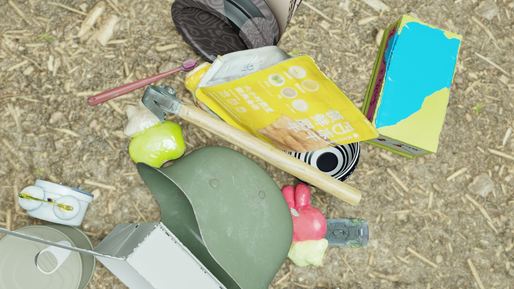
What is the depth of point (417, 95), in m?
0.60
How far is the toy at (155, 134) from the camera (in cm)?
59.7
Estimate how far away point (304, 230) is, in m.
0.57
